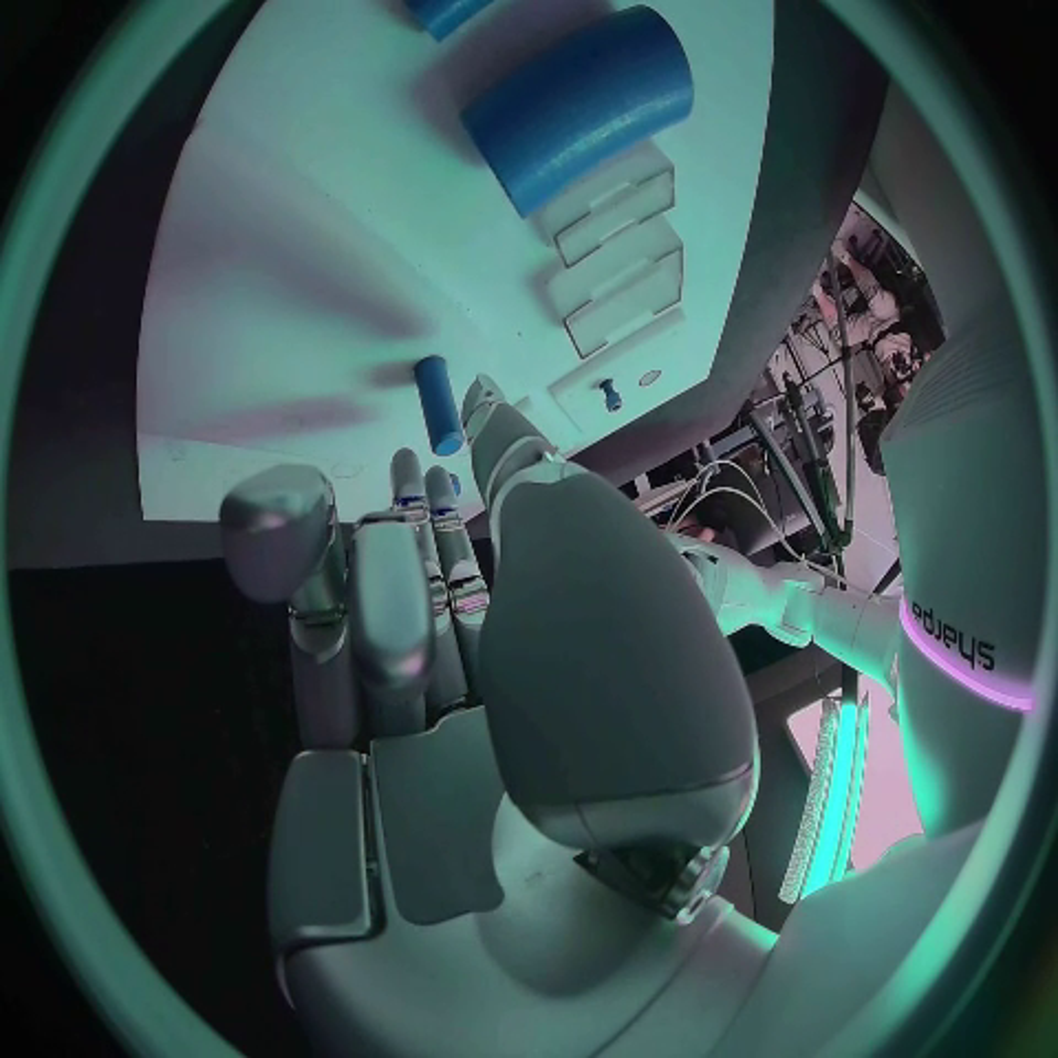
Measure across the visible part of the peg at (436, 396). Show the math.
Physical size ≈ 4.2 cm
Edge pixels: (428, 358), (450, 454)
Apparent size = √((450 − 428)² + (454 − 358)²) = 98 px
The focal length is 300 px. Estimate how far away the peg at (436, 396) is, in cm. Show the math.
Depth = focal length × physical size / apparent size = 300 × 4.2 / 98 = 12.9 cm
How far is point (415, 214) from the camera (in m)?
0.08
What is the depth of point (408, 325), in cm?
11.9
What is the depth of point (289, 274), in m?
0.07
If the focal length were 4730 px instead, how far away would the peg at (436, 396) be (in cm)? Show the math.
Depth = focal length × physical size / apparent size = 4730 × 4.2 / 98 = 202.7 cm
